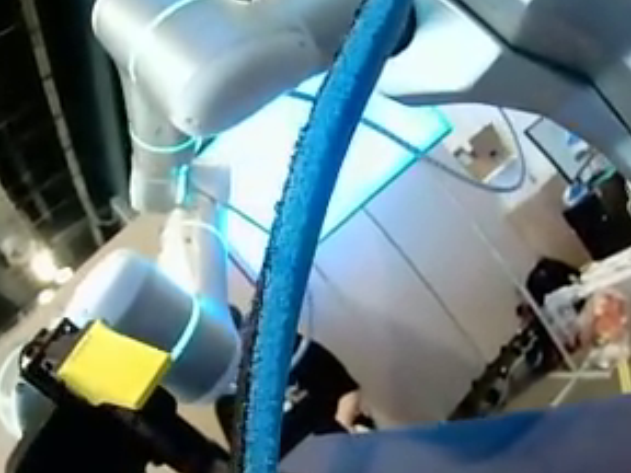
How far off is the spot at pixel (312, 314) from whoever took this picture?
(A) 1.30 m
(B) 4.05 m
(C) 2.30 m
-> (C)
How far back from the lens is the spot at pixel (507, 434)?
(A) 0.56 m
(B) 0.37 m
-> (B)
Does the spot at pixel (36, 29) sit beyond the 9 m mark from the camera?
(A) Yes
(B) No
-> (B)
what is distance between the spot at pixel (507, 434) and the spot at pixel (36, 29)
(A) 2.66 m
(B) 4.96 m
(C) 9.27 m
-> (B)
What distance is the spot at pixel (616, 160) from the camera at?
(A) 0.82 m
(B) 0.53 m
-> (B)
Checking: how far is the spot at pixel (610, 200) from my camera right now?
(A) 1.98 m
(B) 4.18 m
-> (A)
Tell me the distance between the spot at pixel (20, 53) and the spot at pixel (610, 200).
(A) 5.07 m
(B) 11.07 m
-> (A)
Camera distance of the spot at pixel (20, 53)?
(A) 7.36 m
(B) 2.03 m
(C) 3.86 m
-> (C)
